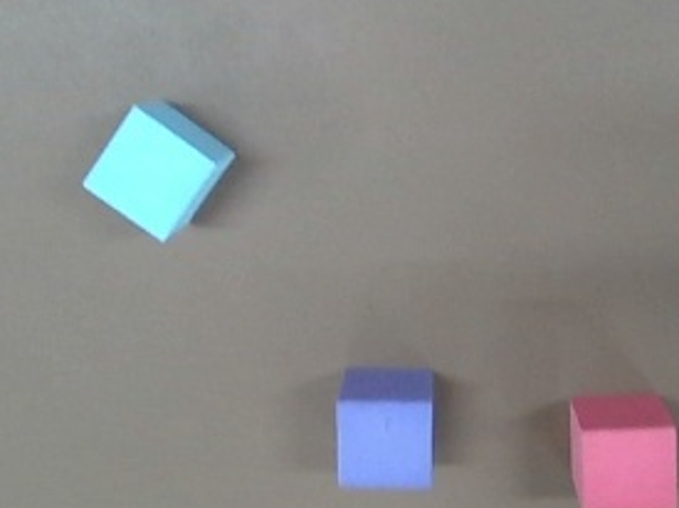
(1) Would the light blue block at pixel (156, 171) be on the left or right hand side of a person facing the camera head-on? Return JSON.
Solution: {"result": "right"}
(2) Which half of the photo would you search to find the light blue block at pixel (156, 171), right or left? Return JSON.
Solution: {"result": "left"}
